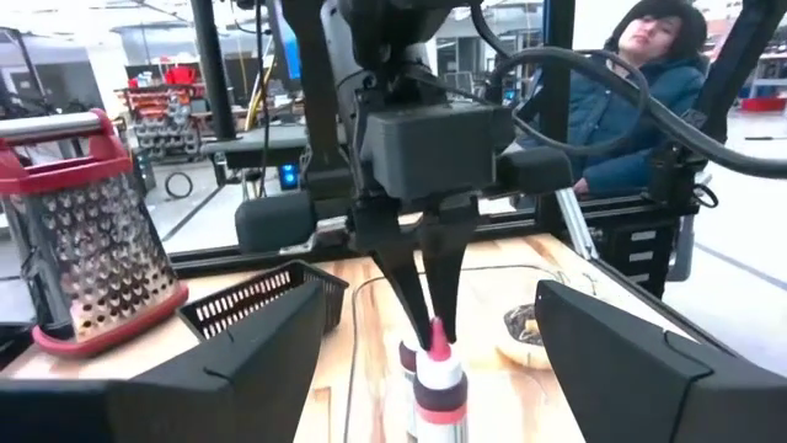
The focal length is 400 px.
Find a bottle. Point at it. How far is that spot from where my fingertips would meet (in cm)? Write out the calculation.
Where the fingertips would meet: at (433, 294), depth ≈ 11.0 cm
Bottle: at (440, 379), depth ≈ 22.8 cm
Forward = object depth - fingertip depth = 22.8 - 11.0 = 11.8 cm
Right of the fingertips ≈ 1.5 cm
Down from the fingertips ≈ 7.0 cm
Distance = sqrt(forward^2 + right^2 + down^2) = sqrt(11.8^2 + 1.5^2 + 7.0^2) = 13.8 cm
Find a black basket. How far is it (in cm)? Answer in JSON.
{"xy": [217, 311], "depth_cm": 45.0}
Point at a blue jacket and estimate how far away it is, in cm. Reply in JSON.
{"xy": [616, 171], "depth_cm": 117.3}
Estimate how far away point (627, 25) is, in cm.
119.4
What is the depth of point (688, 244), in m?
1.214
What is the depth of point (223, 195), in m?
4.037
